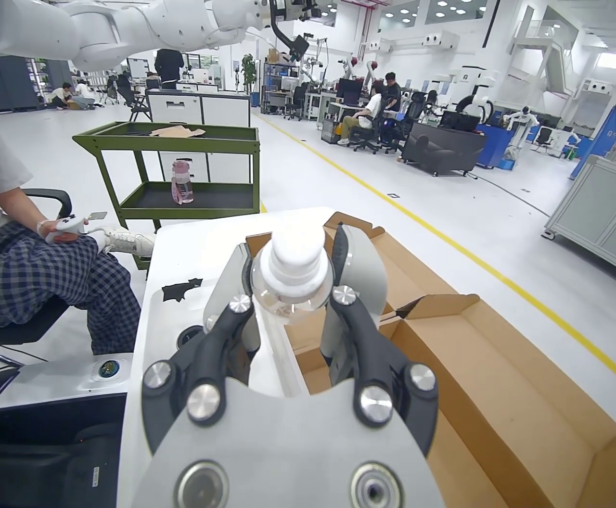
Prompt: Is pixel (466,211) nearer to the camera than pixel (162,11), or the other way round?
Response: Pretty sure it's pixel (162,11).

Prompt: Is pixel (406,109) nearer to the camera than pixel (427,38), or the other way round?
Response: Pretty sure it's pixel (406,109).

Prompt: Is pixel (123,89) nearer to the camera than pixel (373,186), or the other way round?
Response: Pretty sure it's pixel (373,186).

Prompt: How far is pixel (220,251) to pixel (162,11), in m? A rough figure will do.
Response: I'd say 0.5 m.

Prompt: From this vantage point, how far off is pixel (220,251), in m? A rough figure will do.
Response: 0.6 m.

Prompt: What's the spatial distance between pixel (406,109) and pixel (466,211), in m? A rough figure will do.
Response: ~2.5 m

